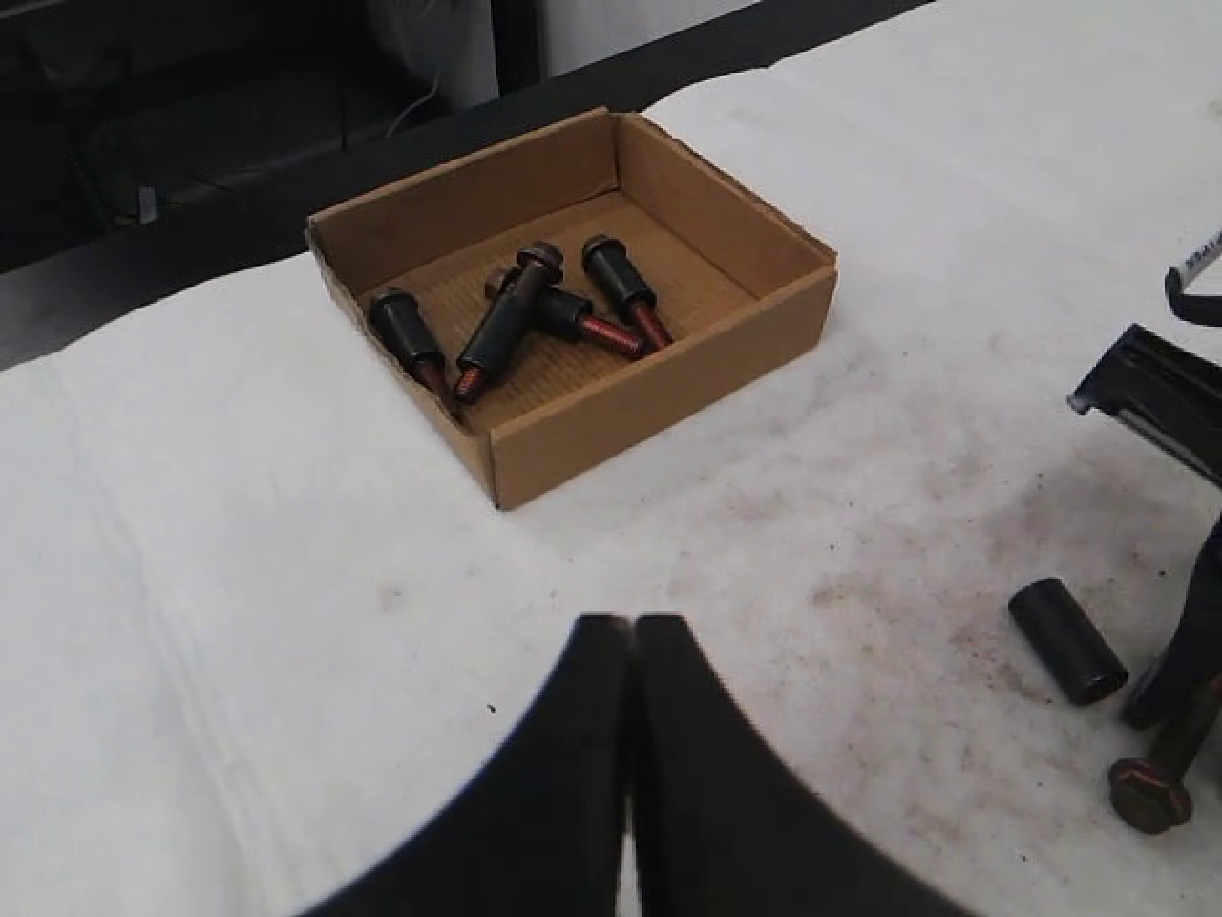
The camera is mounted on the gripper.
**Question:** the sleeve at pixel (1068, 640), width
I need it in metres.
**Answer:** 0.018 metres

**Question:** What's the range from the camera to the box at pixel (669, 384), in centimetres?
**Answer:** 33.5 centimetres

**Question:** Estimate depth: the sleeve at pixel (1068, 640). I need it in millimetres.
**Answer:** 273 millimetres

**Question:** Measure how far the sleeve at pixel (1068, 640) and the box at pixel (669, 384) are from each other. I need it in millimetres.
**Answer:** 148 millimetres

